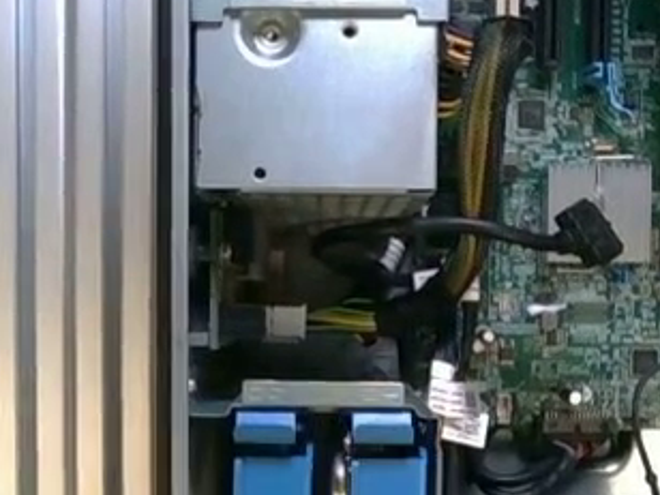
(1) Which is further into the scene, the spot at 277,106 or the spot at 91,421?
(A) the spot at 91,421
(B) the spot at 277,106
Solution: (A)
(2) Guess how far the spot at 253,442 is from the lens.
(A) 22.8 cm
(B) 12.5 cm
(C) 41.5 cm
Solution: (A)
(3) Depth estimate for the spot at 63,388, please.
(A) 38.6 cm
(B) 21.3 cm
(C) 126.9 cm
(D) 70.0 cm
Solution: (A)
(4) Tell me if the spot at 125,7 is beyond 80 cm from the camera.
(A) Yes
(B) No
Solution: (B)
(5) If you stretched a string from the spot at 277,106 straight to the spot at 583,18, how long would it be?
(A) 44.4 cm
(B) 20.4 cm
Solution: (B)
